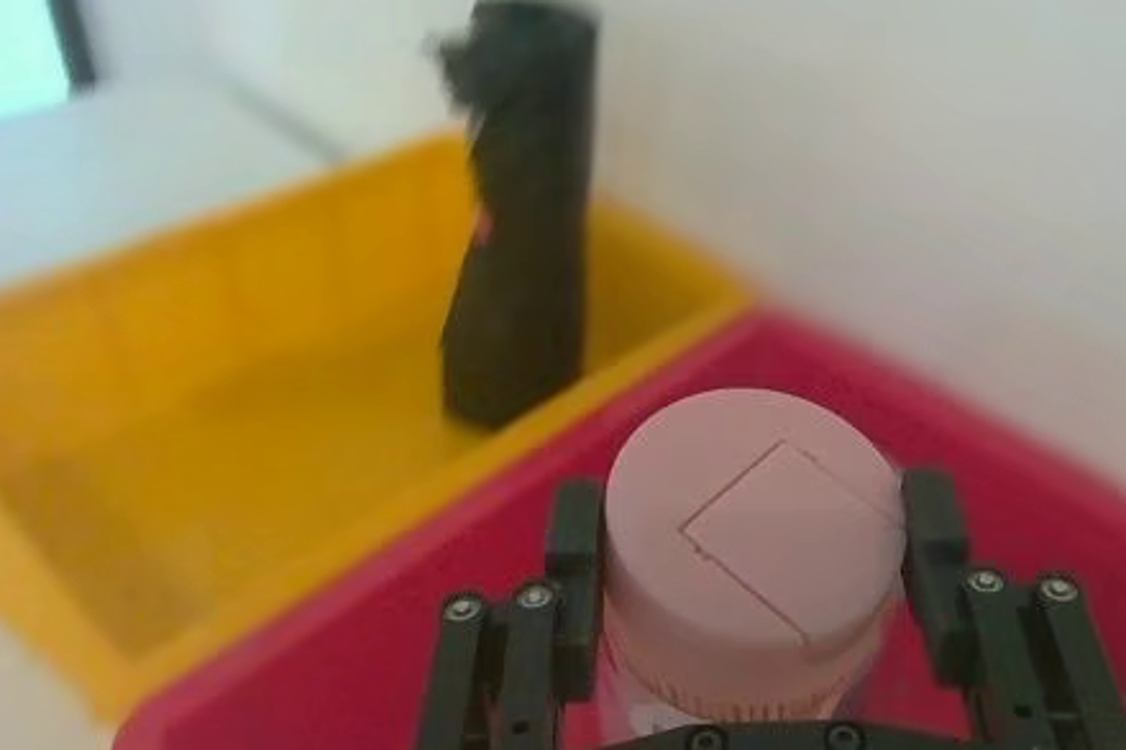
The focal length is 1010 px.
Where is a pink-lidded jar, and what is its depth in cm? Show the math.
Location: (751, 505)
Opposite edges: (607, 565), (899, 565)
Apparent size = 899 − 607 = 292 px
Real size ≈ 4.6 cm
Distance from the camera = focal length × real size ÷ apparent size = 1010 × 4.6 ÷ 292 = 15.9 cm
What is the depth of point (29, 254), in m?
0.453
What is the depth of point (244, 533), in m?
0.340
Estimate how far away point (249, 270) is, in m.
0.382
